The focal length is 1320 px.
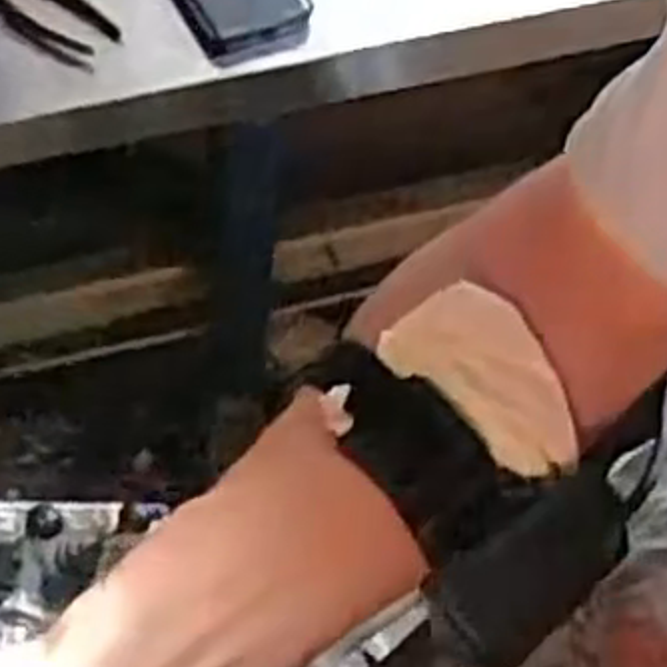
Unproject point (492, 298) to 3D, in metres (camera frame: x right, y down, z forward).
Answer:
(0.054, -0.012, 0.462)

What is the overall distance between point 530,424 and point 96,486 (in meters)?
1.23

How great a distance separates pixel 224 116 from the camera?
92.4 cm

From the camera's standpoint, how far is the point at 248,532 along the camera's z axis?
0.44m

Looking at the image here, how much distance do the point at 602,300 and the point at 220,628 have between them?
174 millimetres

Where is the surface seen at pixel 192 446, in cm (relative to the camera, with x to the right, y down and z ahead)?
(-17.6, 14.1, 164.1)

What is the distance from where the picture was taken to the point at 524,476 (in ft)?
1.49

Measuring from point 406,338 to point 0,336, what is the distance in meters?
1.10

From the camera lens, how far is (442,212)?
1.49 metres

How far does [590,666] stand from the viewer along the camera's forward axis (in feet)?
1.56

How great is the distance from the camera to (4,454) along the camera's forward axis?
61.41 inches

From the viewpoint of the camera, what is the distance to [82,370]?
1.54 m

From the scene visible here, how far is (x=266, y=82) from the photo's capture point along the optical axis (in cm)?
91.1

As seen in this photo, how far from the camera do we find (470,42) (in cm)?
91.6

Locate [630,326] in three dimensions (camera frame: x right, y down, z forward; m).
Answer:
(0.101, -0.003, 0.472)
